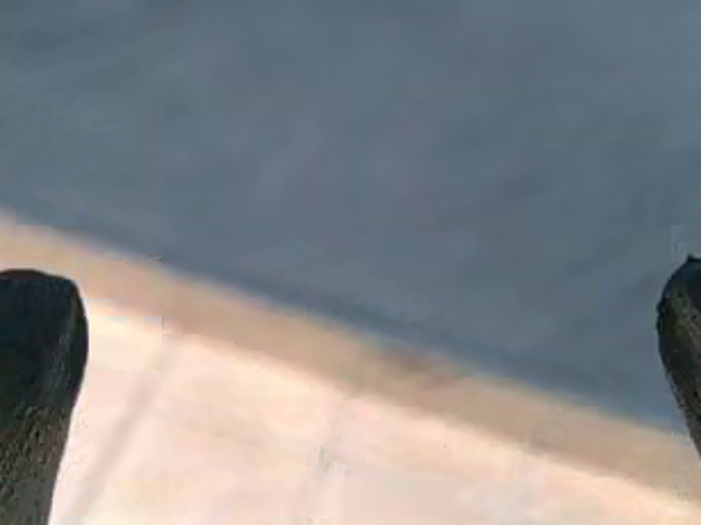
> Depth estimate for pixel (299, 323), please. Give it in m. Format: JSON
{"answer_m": 0.859}
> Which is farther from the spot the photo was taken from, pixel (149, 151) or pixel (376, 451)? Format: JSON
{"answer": "pixel (376, 451)"}
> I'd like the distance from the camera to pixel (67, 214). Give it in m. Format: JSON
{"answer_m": 0.812}
